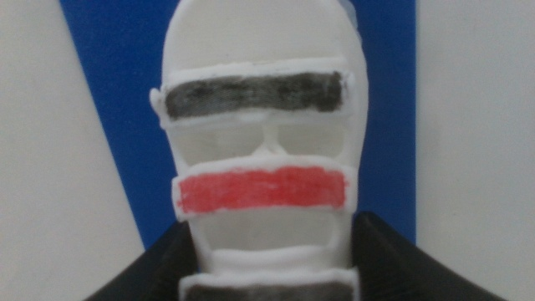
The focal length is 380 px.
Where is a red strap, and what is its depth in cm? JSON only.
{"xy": [261, 190], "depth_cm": 7.5}
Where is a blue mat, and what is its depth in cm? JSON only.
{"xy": [126, 100], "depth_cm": 13.8}
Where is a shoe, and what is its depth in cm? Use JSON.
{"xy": [261, 150], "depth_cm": 7.9}
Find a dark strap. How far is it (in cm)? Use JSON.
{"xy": [255, 96], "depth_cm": 7.6}
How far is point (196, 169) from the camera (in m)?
0.080
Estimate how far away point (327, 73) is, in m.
0.077
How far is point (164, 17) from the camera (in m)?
0.126
